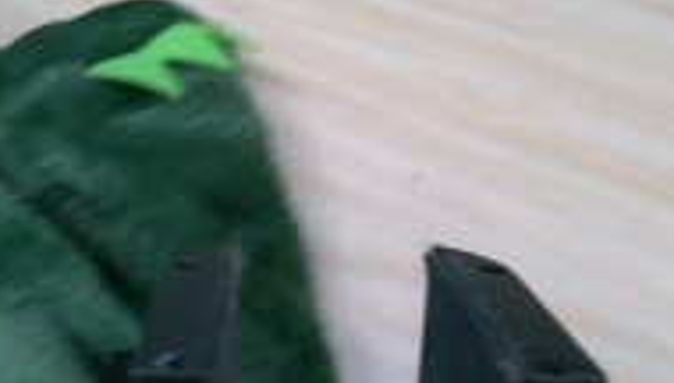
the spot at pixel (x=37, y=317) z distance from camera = 13.2 centimetres.
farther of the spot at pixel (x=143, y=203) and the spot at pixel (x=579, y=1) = The spot at pixel (x=579, y=1).
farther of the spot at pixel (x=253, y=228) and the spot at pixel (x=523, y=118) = The spot at pixel (x=523, y=118).
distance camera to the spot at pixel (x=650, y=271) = 18.3 centimetres.
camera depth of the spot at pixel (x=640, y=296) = 17.9 centimetres.
